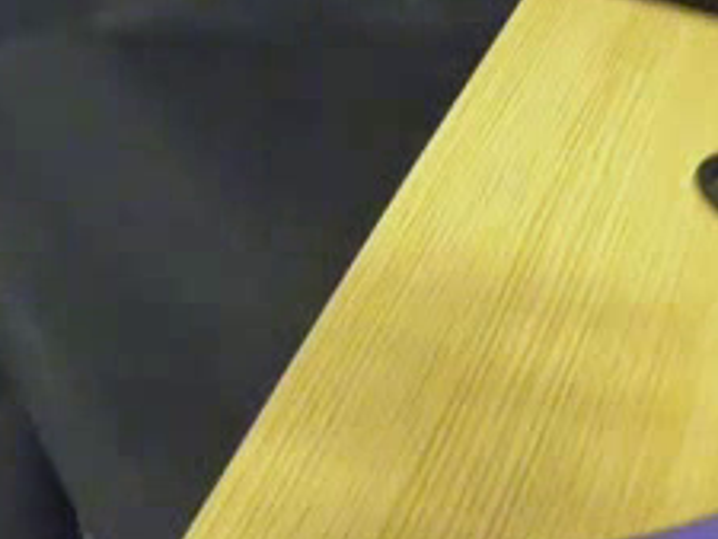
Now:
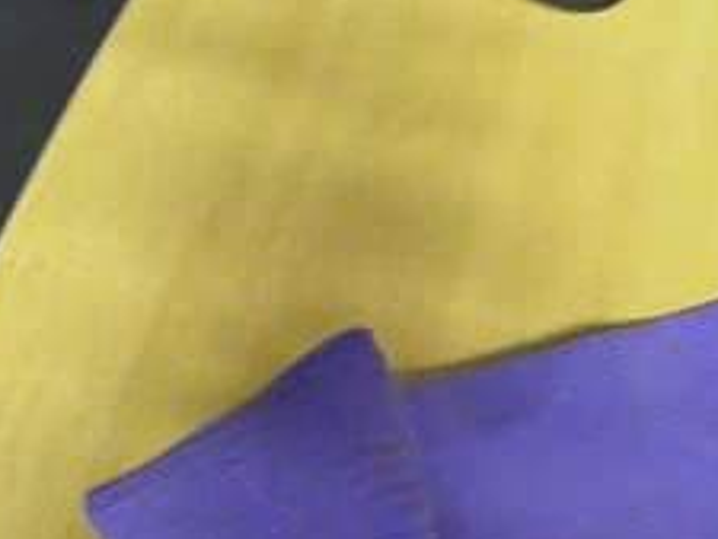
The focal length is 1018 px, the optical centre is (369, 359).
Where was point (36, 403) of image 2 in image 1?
[314, 527]
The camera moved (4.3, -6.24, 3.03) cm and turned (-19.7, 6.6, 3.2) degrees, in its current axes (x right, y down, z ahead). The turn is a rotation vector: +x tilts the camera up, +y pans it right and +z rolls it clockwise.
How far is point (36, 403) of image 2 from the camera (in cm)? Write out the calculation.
Match in image 1: (314, 527)
Lens distortion: too large to triangulate
Depth by eye ~ 28.7 cm
